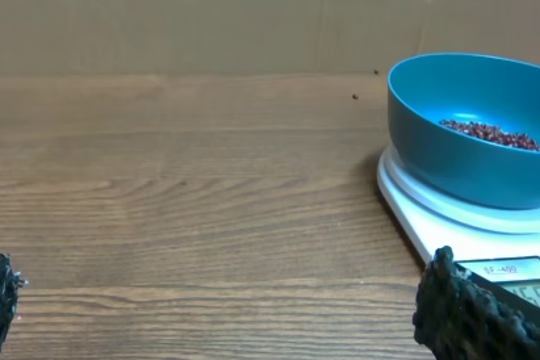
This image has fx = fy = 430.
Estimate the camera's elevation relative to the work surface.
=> It's 24.4 cm up.
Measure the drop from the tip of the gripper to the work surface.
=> The tips are 16.7 cm up.
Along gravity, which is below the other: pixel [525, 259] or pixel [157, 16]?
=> Pixel [525, 259] is lower.
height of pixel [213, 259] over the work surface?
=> It's 0.0 cm up.
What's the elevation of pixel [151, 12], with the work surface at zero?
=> It's 8.8 cm up.
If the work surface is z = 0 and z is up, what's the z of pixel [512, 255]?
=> It's 2.1 cm up.
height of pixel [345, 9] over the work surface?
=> Its height is 9.1 cm.
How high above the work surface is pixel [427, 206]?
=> It's 2.9 cm up.
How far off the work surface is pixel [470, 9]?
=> It's 9.1 cm up.
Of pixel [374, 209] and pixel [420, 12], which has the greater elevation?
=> It's pixel [420, 12].
